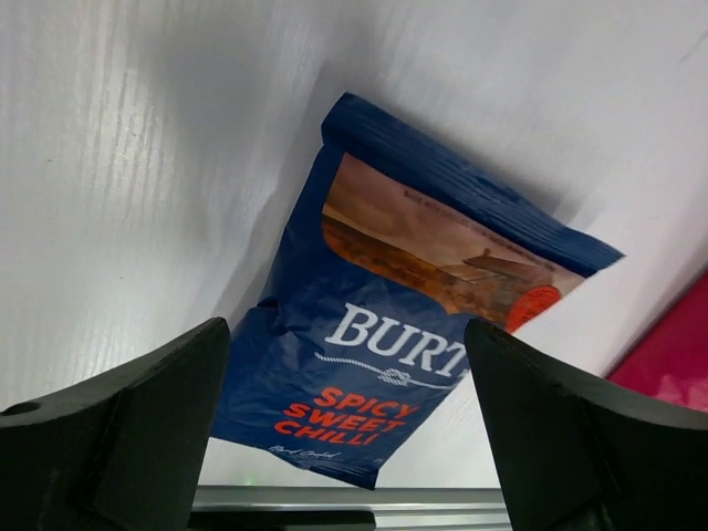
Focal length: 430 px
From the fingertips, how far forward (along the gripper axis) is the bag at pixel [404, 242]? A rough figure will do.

About 2 centimetres, forward only.

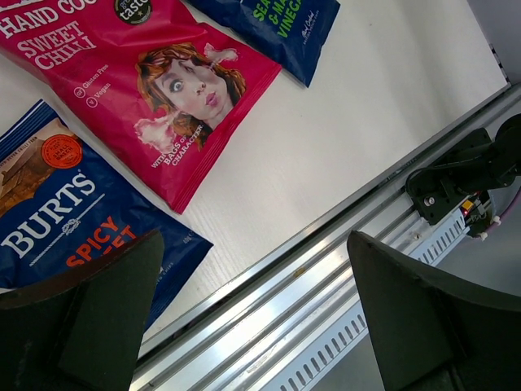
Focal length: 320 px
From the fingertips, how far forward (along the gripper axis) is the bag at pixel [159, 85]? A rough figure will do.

About 17 centimetres, forward only.

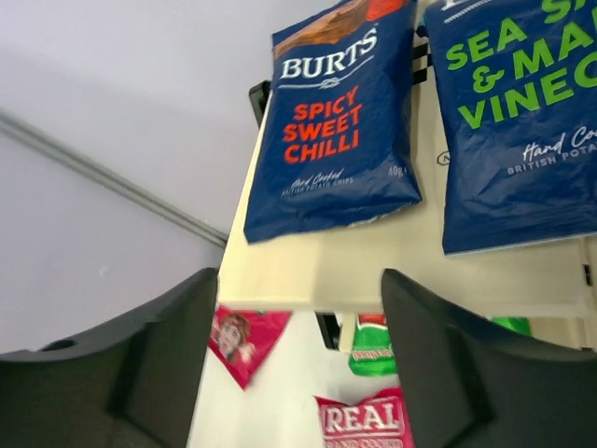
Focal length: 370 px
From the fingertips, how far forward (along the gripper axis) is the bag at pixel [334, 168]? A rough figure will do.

About 9 centimetres, forward only.

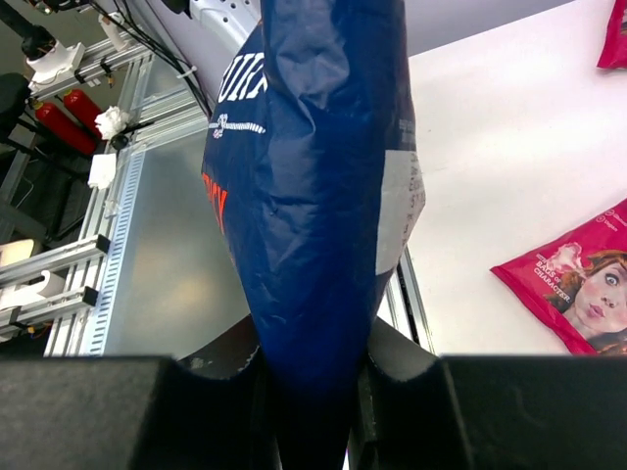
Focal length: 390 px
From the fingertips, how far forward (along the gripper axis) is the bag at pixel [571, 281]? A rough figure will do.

About 14 centimetres, forward only.

